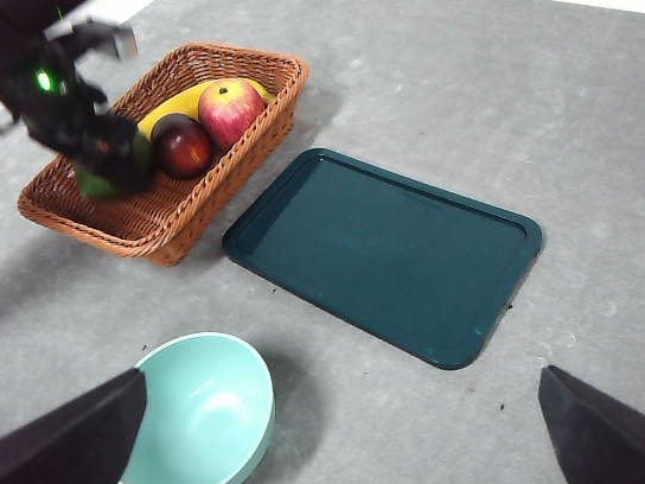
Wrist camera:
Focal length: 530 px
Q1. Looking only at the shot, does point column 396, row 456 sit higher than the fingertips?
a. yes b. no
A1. b

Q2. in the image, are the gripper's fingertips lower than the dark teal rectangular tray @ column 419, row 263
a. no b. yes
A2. b

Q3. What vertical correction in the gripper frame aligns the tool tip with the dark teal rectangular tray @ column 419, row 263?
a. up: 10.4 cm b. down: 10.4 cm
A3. b

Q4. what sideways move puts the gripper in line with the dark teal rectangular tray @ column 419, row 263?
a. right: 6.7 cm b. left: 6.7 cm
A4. a

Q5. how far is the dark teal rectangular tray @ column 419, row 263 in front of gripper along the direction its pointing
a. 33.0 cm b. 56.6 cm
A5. a

